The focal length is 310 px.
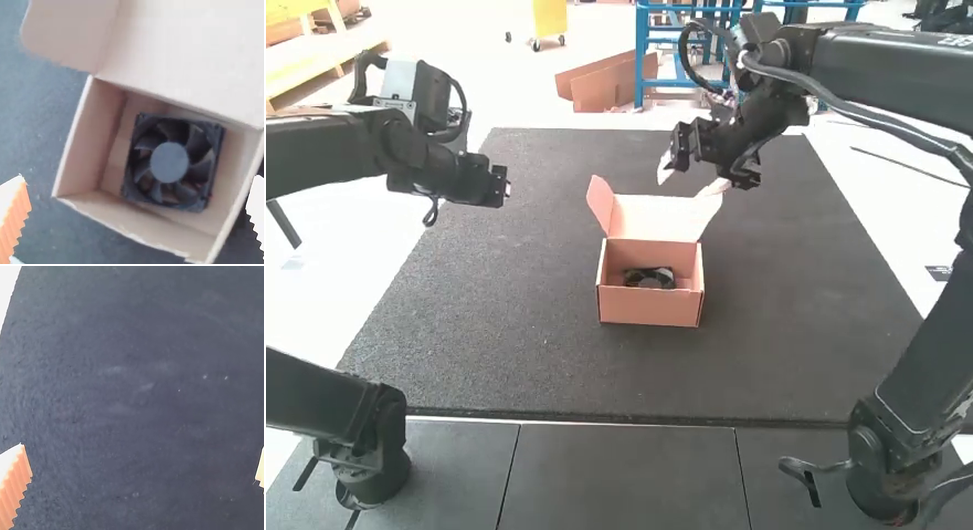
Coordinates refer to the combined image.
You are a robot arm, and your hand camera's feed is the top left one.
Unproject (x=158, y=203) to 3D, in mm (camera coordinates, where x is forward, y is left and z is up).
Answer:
(317, -28, -77)

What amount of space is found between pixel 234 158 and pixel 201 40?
13.9 centimetres

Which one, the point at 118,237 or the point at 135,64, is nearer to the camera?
the point at 135,64

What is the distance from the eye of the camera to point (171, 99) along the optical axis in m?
0.248

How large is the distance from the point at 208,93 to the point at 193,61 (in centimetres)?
2.8

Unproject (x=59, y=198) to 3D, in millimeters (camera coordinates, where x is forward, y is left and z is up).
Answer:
(291, 73, -67)

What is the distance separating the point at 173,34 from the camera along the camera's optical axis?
9.52 inches

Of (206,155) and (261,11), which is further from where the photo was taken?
(206,155)

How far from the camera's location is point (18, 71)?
43.9 centimetres

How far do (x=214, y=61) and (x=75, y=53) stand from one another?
115 mm

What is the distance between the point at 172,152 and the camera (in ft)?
1.020

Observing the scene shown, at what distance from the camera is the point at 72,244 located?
38.4 centimetres

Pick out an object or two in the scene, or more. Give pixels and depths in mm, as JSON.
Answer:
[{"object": "box walls", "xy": [84, 148], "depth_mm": 311}, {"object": "cooling fan", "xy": [172, 165], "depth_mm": 310}]

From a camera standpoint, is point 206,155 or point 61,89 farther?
point 61,89

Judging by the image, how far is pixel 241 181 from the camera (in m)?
0.303

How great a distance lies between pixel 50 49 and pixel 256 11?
0.169 meters

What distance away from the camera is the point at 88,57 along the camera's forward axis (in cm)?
25.8

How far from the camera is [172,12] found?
24.0 cm
